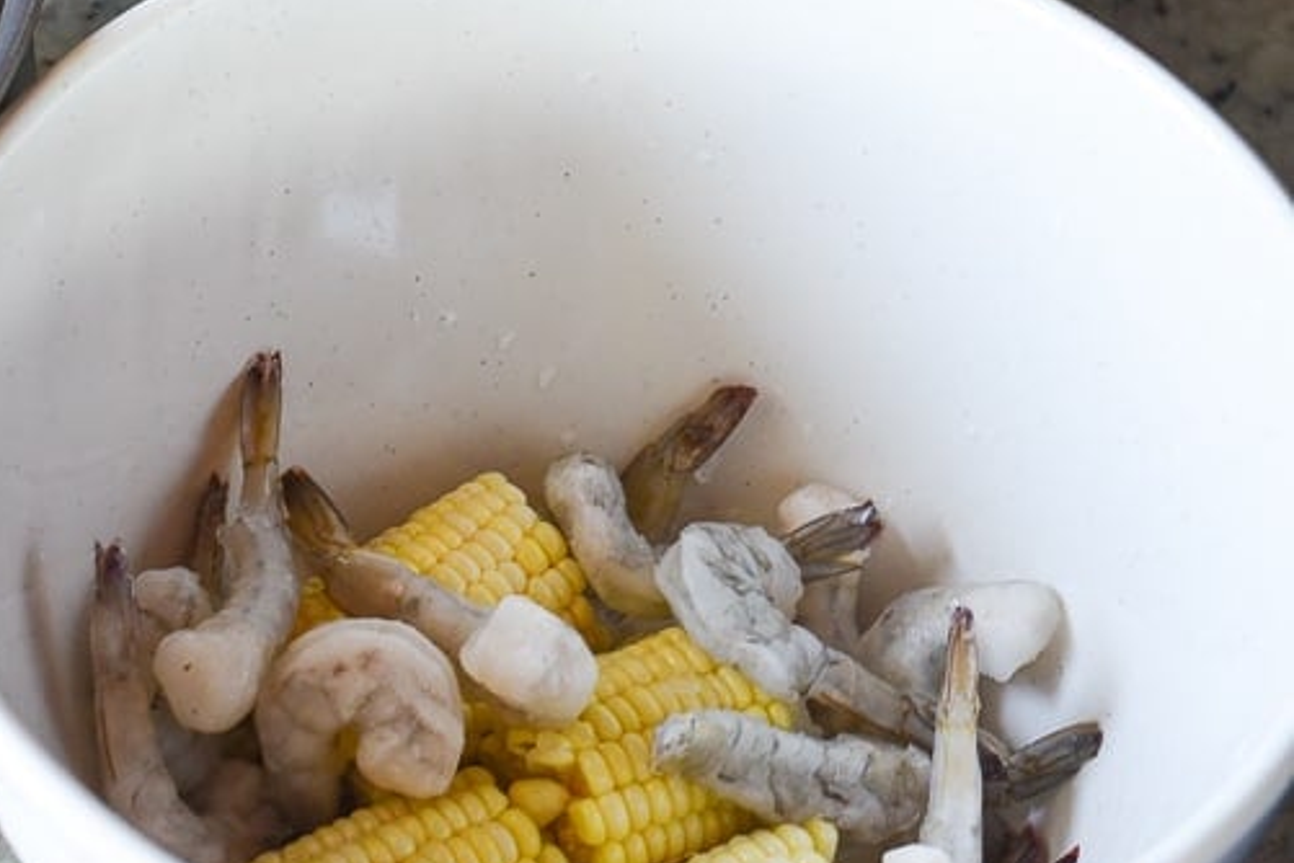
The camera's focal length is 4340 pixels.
Distance between the corn on the cob piece seen at [417, 856] and the raw shrimp seen at [249, 580] please
Tell me briefly.
Looks like 7.2 centimetres.
Distance, the spot at pixel [897, 670] to the spot at pixel [316, 6]? Answer in a sentence.
It's about 19.1 centimetres.
Report the depth value at the corn on the cob piece seen at [417, 856]. Answer in a sentence.
It's about 88.5 centimetres away.
Need depth of the spot at pixel [316, 6] from the camera. Tell me briefly.
94.6 centimetres or so.
How far is the spot at pixel [125, 419] located from the spot at pixel [907, 89]? Answer in a sentence.
My estimate is 18.5 centimetres.
What depth does the camera see the raw shrimp seen at [249, 580] at? Tell me briefly.
Depth: 92.3 centimetres.
Estimate how far from the lens the spot at pixel [897, 670] is. Tell me briefly.
Somewhere near 93.9 centimetres.
